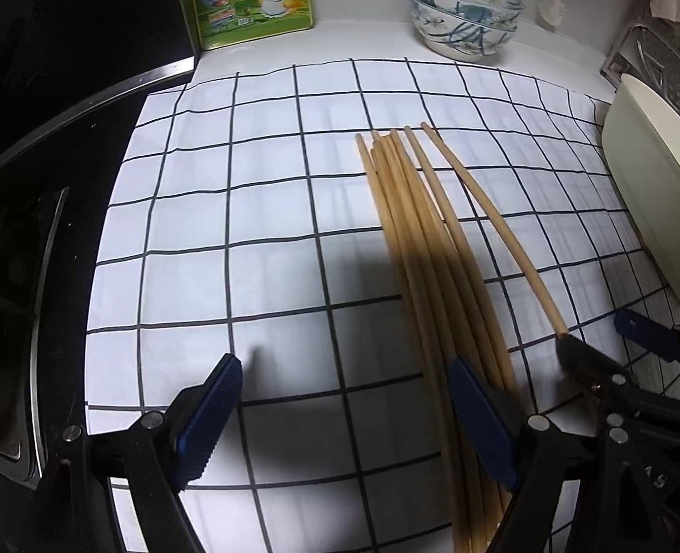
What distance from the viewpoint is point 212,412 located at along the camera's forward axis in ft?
0.276

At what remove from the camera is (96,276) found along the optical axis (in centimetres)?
13.7

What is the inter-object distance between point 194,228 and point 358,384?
118mm

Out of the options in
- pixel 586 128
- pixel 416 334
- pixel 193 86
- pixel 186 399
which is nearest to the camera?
pixel 186 399

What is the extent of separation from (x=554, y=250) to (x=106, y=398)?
27.1 centimetres

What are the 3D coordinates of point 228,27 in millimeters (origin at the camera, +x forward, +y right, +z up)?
(241, -123, 270)

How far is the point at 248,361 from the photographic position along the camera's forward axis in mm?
134

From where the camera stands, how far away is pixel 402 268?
155 millimetres

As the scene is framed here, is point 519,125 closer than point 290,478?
No

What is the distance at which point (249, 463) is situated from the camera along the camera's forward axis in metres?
0.116

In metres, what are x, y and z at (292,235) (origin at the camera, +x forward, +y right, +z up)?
(0.160, -0.025, 0.021)

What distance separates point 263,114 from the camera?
193 millimetres

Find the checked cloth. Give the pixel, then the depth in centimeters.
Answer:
(246, 220), 16.2 centimeters

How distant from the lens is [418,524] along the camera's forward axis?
0.106 m

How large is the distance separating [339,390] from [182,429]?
0.077 m

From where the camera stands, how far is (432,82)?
21.4 centimetres

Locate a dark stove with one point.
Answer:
[2,240]

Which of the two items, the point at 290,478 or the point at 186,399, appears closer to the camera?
the point at 186,399

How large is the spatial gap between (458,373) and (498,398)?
2.3 centimetres
